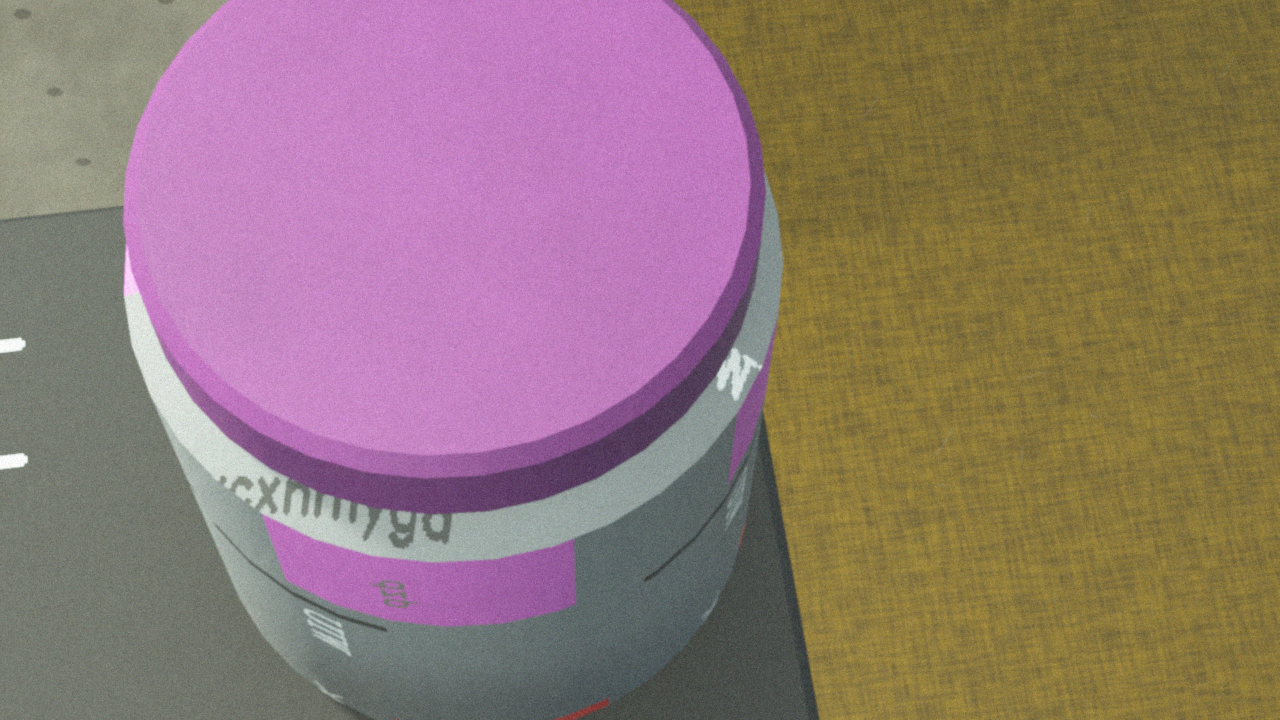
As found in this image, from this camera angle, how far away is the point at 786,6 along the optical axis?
1.194 metres

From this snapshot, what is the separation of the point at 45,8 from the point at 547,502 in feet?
2.154

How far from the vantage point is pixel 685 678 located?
13.48 inches

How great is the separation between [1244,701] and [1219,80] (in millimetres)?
346

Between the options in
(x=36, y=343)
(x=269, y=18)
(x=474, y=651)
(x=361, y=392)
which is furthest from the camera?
(x=36, y=343)

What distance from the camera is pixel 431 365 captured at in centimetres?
25.4

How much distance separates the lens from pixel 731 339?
26.7 cm

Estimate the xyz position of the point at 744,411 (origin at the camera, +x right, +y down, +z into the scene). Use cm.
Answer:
(1.3, 0.7, 27.9)

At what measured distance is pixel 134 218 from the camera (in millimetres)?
262

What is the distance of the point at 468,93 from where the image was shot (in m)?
0.270

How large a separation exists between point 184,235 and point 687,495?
71mm

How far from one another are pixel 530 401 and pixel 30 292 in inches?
5.90

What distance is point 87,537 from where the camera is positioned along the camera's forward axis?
0.351 metres

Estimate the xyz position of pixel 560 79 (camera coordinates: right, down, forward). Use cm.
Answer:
(-1.0, -3.5, 27.1)

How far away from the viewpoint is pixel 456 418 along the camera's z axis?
0.251 m

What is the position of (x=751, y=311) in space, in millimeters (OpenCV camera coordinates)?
(14, -6, 276)

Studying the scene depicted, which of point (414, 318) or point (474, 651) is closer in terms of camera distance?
point (414, 318)

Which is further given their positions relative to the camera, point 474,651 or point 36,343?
point 36,343

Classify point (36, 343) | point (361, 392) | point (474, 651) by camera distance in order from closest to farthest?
point (361, 392), point (474, 651), point (36, 343)

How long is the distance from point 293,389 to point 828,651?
2.633ft

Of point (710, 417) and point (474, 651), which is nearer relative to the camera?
point (710, 417)

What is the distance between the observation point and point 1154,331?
111.0 cm

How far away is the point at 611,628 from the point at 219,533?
0.181 feet
